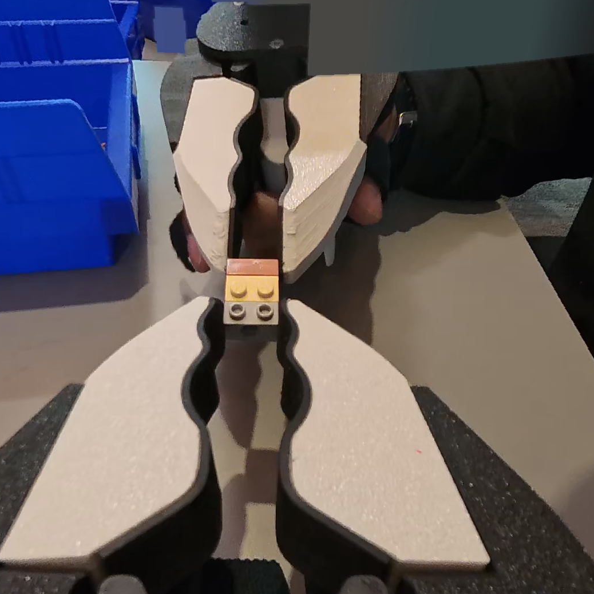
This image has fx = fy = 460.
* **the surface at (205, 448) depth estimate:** 7.5 cm
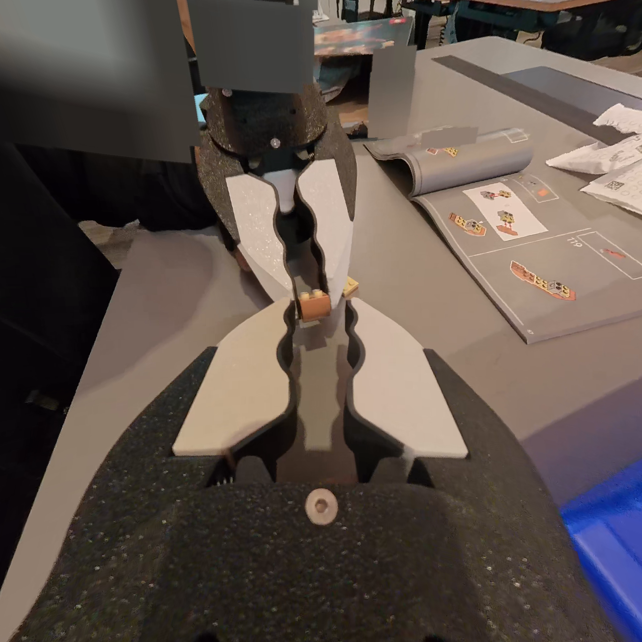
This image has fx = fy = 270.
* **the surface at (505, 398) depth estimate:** 16.4 cm
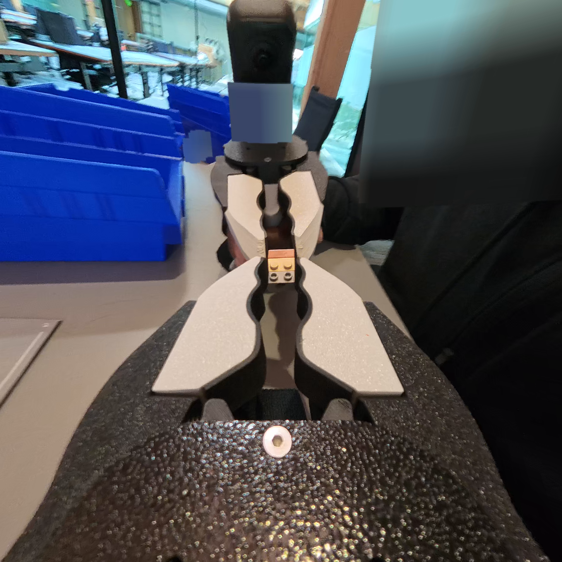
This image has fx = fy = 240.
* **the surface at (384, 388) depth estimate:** 6.3 cm
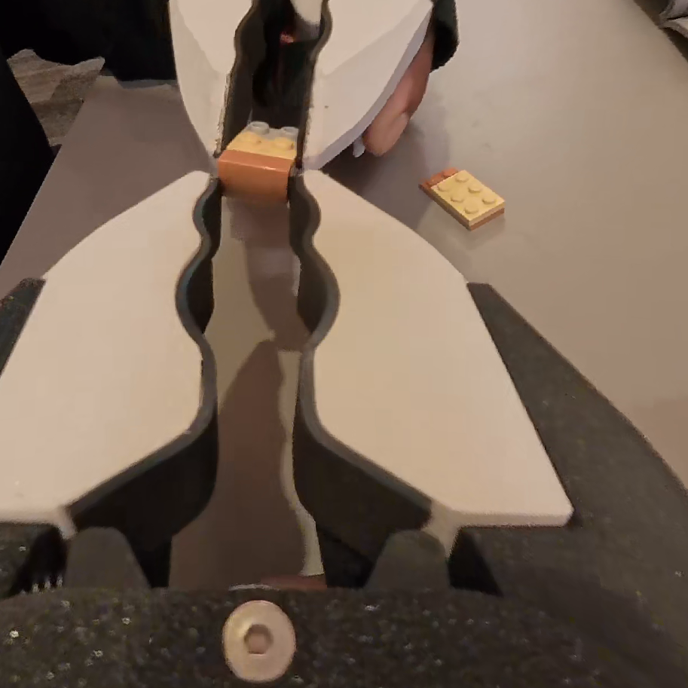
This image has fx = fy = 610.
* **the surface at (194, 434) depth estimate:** 7.3 cm
